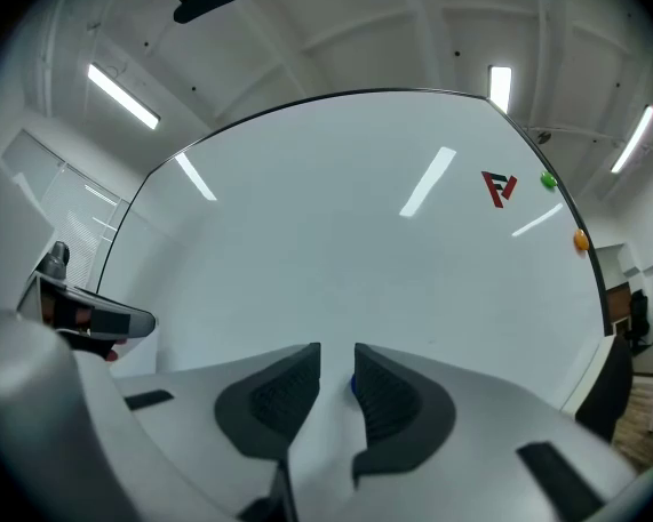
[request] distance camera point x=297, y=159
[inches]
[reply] ~9.3 in
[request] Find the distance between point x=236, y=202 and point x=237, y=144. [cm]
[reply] ~20.8 cm
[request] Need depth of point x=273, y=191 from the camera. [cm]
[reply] ~22.0 cm
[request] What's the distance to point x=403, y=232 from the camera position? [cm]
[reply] ~15.4 cm
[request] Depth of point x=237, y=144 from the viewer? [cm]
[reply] ~32.2 cm
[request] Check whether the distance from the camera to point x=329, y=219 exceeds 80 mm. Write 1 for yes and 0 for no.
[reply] 1
